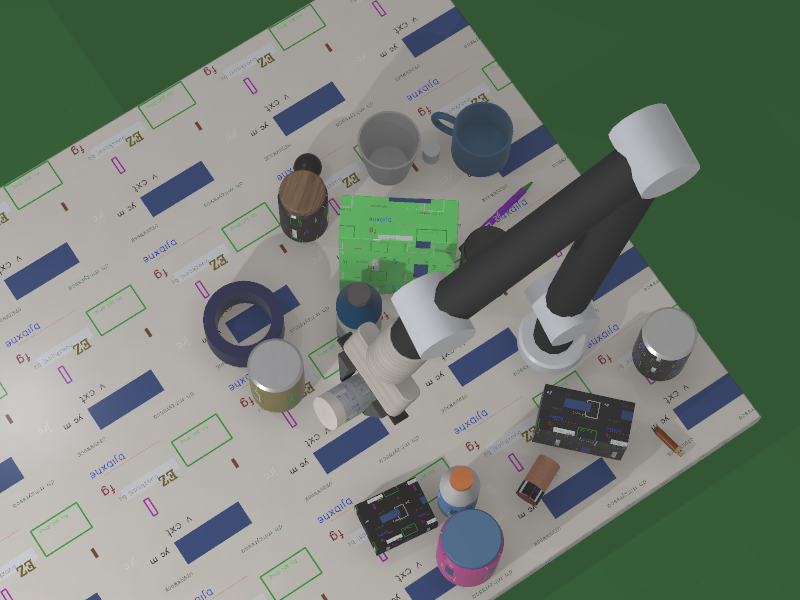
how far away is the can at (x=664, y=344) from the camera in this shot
2.80m from the camera.
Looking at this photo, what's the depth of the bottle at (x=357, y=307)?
Roughly 2.77m from the viewpoint.
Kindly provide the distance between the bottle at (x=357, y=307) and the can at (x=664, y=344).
That's roughly 0.41m.
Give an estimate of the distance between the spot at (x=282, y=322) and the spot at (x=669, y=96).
Approximately 1.35m.
